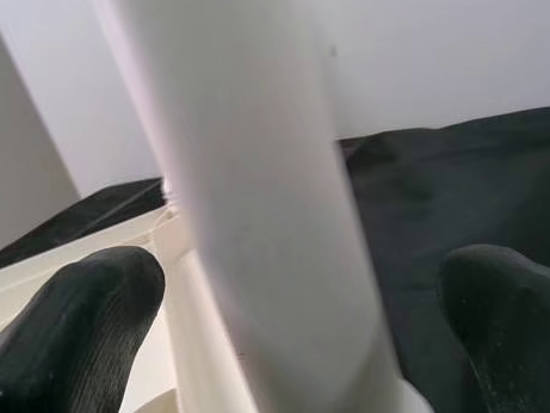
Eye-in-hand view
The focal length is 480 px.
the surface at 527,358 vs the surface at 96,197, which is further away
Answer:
the surface at 96,197
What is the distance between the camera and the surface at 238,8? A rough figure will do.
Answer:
roughly 79 mm
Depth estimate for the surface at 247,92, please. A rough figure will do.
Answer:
roughly 81 mm
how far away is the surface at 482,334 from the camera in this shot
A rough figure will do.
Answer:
roughly 87 mm
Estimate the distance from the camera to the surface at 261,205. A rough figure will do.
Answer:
roughly 85 mm
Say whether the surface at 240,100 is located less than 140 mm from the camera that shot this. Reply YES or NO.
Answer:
YES
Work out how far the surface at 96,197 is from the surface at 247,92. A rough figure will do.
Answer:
roughly 797 mm
